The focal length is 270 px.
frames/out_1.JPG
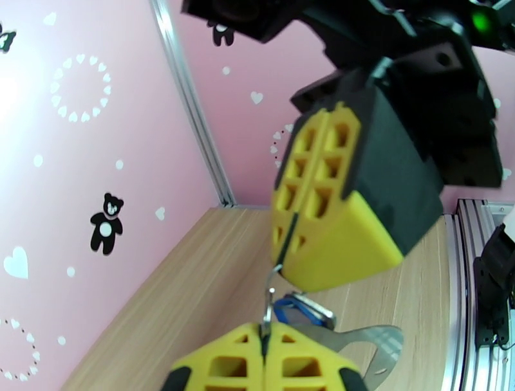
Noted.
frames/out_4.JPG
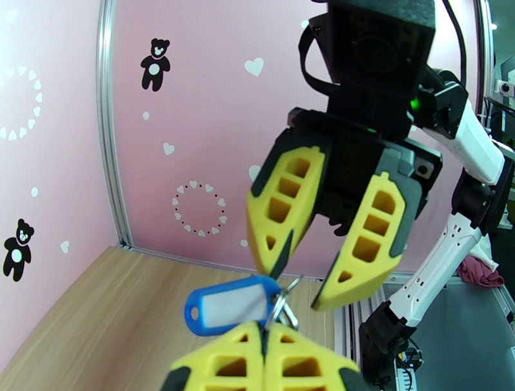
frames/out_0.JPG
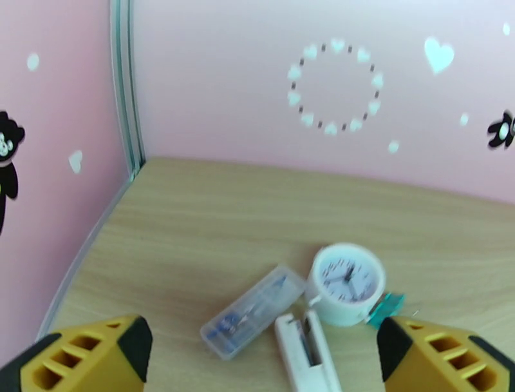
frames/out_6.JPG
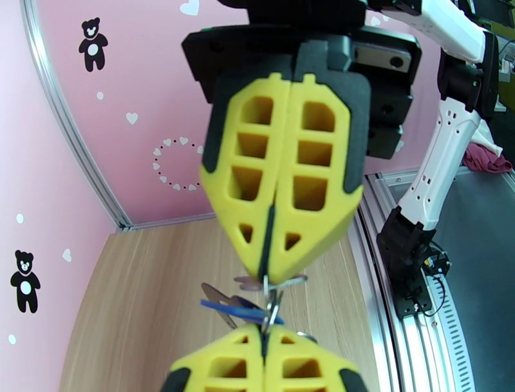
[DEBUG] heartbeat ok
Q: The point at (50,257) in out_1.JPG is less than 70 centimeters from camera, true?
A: yes
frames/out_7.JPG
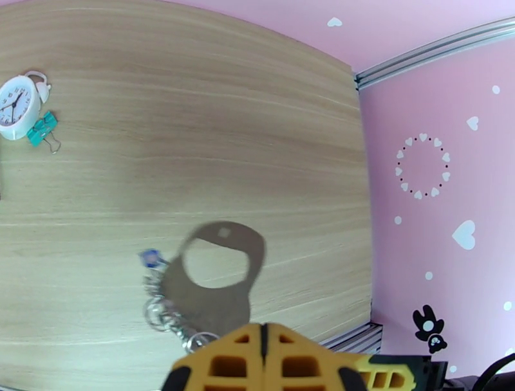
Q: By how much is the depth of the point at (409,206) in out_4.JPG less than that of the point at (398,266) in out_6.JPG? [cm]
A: 31.4
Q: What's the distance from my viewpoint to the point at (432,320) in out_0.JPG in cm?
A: 26.4
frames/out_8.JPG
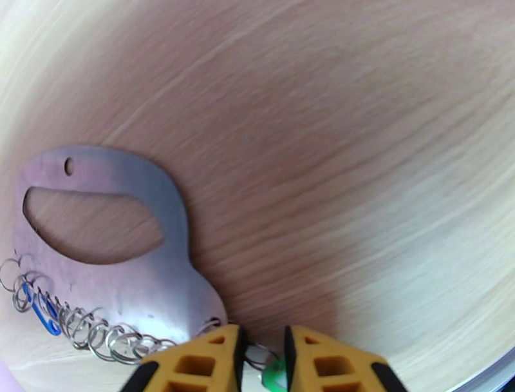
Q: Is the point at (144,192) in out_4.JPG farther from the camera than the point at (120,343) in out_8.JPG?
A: yes
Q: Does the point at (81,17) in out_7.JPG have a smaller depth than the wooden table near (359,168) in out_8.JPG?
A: no
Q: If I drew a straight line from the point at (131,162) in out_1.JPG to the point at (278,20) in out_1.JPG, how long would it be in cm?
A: 64.7
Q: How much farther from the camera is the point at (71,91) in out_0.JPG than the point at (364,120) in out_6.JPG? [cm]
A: 23.1
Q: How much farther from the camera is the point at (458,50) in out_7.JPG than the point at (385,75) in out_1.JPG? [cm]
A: 37.7
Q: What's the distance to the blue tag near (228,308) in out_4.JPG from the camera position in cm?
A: 10.0
